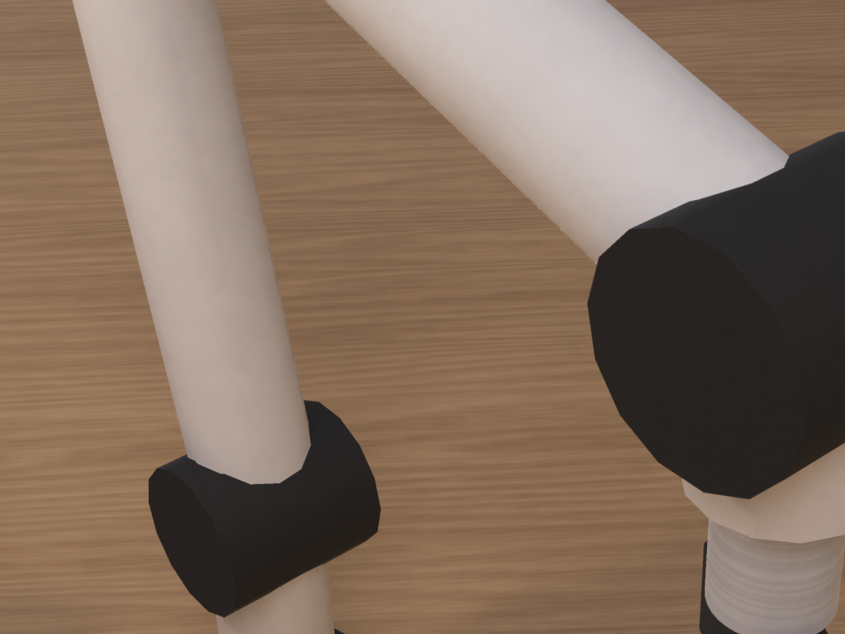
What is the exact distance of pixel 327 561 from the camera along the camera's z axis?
960mm

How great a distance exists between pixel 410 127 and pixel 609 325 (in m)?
1.21

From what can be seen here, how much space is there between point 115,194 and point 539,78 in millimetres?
1114

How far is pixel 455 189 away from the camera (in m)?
1.61

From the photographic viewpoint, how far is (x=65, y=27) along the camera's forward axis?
195.7 centimetres

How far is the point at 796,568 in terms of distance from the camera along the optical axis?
567mm

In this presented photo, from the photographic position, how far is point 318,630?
0.98 metres

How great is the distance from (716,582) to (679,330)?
12.3 cm

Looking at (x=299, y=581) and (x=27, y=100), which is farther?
(x=27, y=100)

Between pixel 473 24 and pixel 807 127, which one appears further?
pixel 807 127

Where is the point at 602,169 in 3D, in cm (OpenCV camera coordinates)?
(5.9, -4.9, 54.2)

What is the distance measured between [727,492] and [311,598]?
47.9 cm

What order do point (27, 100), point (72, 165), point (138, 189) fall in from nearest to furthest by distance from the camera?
point (138, 189) < point (72, 165) < point (27, 100)

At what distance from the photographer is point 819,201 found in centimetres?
50.5

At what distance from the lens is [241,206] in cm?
85.6

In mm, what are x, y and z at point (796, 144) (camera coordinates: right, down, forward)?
(380, -176, 1678)

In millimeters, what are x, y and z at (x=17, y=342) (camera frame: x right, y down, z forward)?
(-346, 22, 1410)

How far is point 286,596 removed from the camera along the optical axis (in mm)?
945

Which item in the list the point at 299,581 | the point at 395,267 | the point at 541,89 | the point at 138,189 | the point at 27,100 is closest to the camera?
the point at 541,89

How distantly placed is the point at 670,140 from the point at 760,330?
0.277 feet

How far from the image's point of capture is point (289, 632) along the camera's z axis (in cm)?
96.1

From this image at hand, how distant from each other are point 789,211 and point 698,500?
11.4 centimetres

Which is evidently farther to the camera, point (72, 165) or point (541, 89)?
point (72, 165)
